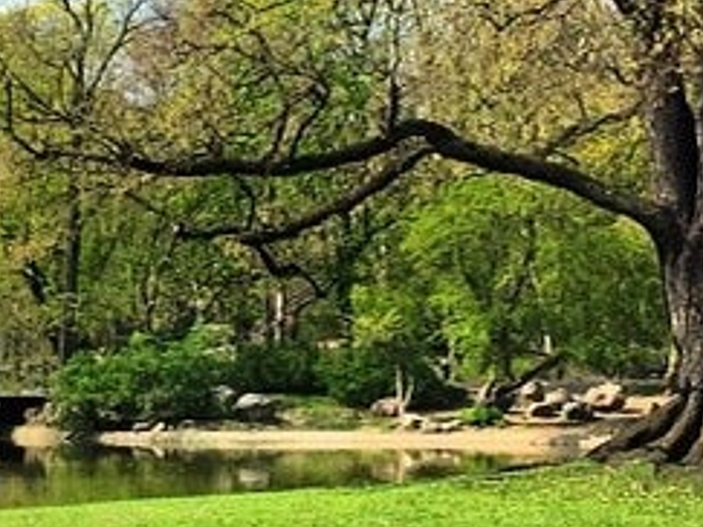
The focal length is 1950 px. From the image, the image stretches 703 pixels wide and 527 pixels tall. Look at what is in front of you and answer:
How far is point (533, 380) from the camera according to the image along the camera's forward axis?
50699 millimetres

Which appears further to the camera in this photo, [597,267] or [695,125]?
[597,267]

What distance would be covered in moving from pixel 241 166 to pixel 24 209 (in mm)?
25269

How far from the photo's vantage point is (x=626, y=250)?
47804mm

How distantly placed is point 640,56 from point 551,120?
19.8 ft

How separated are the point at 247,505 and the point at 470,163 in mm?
5446

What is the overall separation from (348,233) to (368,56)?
91.1 feet

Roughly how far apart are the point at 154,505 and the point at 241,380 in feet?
109

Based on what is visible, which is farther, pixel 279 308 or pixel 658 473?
pixel 279 308

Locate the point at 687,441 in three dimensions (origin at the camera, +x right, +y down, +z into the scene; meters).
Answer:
(3.36, 1.78, 19.43)

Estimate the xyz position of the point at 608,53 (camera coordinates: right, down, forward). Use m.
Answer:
(2.45, -1.99, 18.43)

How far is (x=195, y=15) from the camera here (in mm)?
19263

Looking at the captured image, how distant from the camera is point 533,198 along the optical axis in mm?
46576

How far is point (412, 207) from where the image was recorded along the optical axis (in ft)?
156

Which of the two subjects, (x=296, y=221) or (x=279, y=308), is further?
(x=279, y=308)

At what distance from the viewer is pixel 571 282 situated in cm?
4725

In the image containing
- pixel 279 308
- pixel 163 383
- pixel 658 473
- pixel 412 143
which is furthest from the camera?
pixel 279 308

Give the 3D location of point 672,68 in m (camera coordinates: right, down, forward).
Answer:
(2.87, -1.74, 17.31)

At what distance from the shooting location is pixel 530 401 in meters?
47.8

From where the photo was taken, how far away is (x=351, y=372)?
49135 millimetres

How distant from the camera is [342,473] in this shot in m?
32.5

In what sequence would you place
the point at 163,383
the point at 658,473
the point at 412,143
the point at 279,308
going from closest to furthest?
the point at 658,473 → the point at 412,143 → the point at 163,383 → the point at 279,308

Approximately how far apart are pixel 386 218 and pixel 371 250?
139cm
